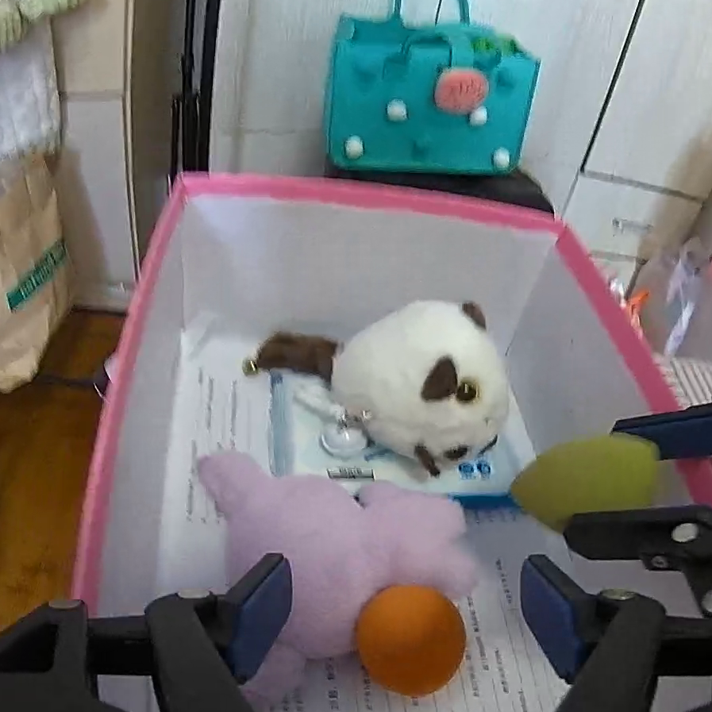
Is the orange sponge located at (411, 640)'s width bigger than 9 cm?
no

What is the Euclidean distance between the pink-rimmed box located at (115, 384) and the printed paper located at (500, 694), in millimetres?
Around 185 mm.

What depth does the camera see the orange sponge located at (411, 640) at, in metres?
Around 0.191 m.

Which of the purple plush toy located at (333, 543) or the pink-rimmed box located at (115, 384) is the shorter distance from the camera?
The pink-rimmed box is nearer.

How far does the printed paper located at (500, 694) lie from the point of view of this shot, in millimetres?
About 224 mm from the camera.

